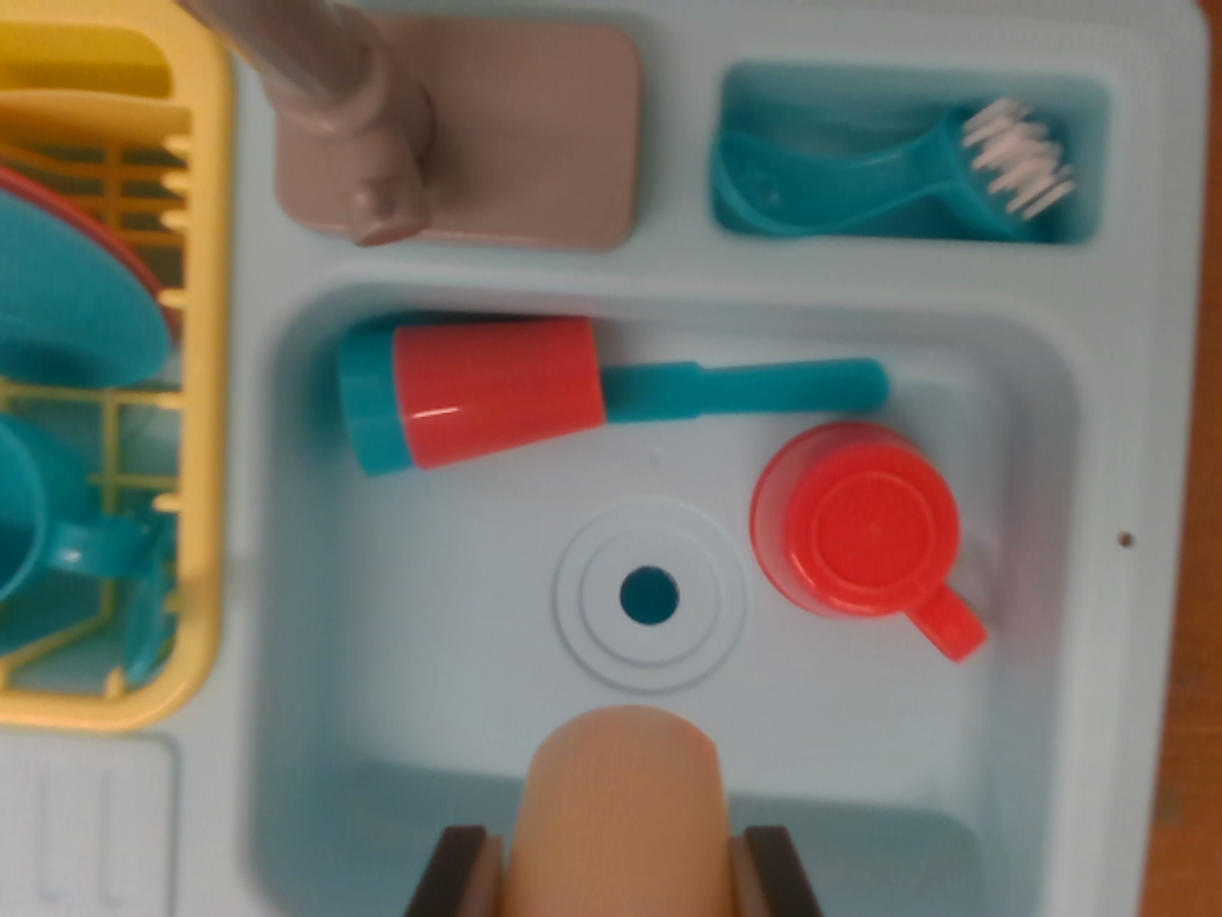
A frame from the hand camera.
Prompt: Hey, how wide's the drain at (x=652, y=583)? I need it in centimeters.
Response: It's about 5.7 centimeters across.

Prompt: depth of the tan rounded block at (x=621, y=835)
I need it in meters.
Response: I'd say 0.140 meters.

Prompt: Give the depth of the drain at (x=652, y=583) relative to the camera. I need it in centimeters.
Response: 35.3 centimeters or so.

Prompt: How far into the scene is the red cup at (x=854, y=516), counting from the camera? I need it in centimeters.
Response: Close to 30.4 centimeters.

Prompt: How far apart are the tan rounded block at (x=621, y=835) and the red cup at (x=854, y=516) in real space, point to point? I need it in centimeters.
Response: Straight line: 17.8 centimeters.

